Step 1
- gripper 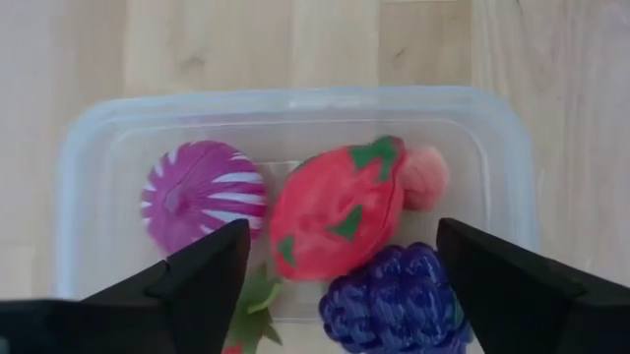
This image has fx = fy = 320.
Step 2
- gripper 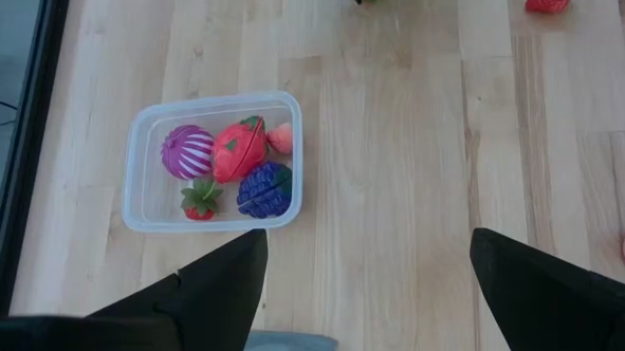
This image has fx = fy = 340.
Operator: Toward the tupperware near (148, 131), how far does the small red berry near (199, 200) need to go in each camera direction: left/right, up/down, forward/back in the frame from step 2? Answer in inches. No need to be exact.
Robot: left by 2, up by 3, forward by 0
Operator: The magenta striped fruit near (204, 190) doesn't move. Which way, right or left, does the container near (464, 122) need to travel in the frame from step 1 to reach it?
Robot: left
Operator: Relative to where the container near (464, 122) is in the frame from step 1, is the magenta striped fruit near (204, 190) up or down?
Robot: down
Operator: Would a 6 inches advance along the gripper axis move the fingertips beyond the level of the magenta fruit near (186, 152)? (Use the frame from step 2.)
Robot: no
